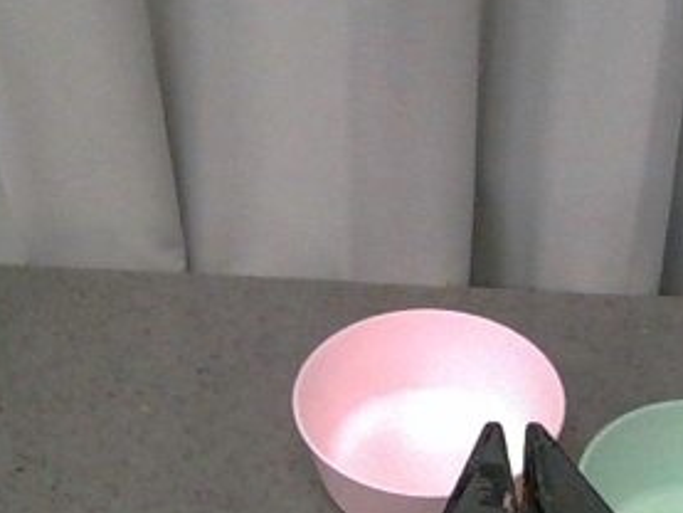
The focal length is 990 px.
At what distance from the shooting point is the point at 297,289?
585 millimetres

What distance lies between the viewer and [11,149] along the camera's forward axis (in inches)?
21.62

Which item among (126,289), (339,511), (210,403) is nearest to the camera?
(339,511)

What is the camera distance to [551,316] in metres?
0.558

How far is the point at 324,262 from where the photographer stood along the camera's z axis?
58.4 centimetres

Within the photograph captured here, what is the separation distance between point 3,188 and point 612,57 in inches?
13.76

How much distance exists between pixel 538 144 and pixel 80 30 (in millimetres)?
250

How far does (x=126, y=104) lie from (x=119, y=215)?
0.077 metres

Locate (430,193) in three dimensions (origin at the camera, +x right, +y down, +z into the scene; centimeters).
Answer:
(4.9, -3.5, 54.0)

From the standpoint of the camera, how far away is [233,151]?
55.0 cm

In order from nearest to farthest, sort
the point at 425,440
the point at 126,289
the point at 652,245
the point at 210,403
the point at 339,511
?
the point at 339,511 < the point at 425,440 < the point at 210,403 < the point at 652,245 < the point at 126,289

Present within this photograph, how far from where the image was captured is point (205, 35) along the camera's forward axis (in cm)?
51.2

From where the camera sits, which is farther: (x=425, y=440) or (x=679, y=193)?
(x=679, y=193)

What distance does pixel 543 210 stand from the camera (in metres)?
0.560

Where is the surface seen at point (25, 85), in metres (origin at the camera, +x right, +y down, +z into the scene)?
(-0.164, -0.090, 0.521)

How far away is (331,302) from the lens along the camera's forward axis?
1.883 feet

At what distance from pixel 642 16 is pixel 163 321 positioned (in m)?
0.306

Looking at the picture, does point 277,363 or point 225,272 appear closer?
point 277,363

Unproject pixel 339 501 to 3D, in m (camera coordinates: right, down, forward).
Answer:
(-0.001, 0.105, 0.425)

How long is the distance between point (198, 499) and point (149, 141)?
0.663ft

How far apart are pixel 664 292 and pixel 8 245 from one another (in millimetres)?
404

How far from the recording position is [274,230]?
0.577 m

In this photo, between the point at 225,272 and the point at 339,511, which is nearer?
the point at 339,511
